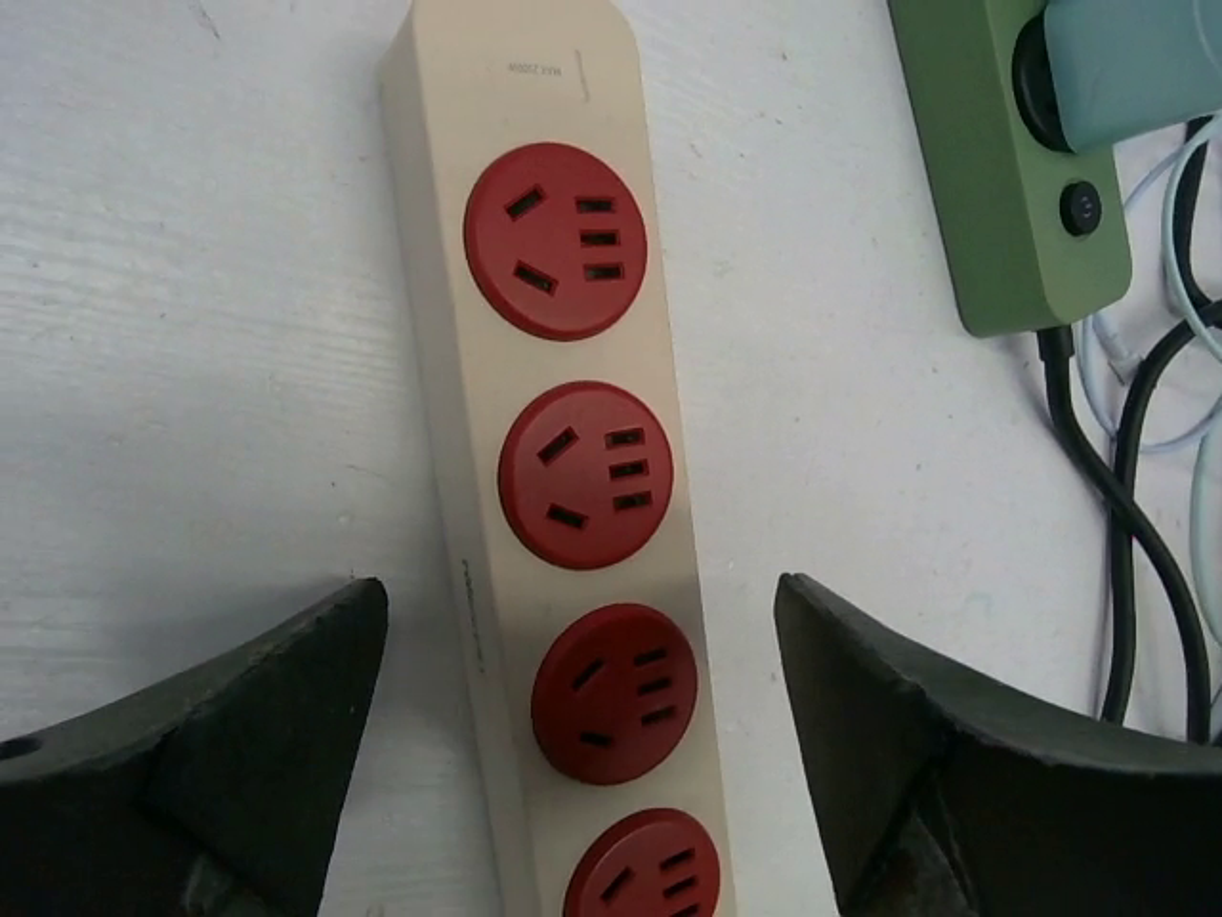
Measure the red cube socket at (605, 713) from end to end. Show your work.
Physical size ≈ 3.6 cm
Endpoints: (573, 778), (656, 612)
Size in pixels = √((656 - 573)² + (778 - 612)²) = 186 px
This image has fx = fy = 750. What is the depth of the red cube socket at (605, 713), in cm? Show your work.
Depth = focal length × physical size / size in pixels = 750 × 3.6 / 186 = 14.5 cm
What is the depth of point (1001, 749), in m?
0.067
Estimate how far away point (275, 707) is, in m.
0.100
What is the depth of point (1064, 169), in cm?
20.8
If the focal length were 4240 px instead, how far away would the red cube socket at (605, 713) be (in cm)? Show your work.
Depth = focal length × physical size / size in pixels = 4240 × 3.6 / 186 = 82.1 cm
